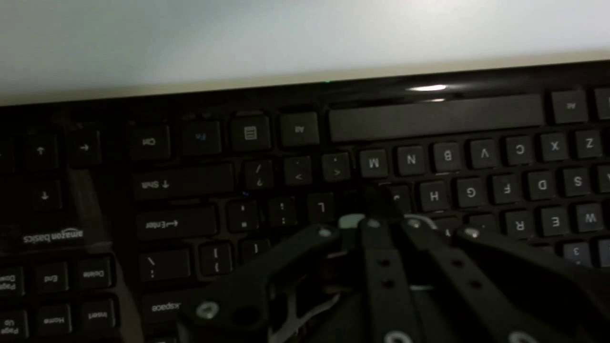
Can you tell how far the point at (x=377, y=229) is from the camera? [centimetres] 12.4 cm
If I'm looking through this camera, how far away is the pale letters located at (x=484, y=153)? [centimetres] 17.7 cm
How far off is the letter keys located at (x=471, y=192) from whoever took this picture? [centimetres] 17.6 cm
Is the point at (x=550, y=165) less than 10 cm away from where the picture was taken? no
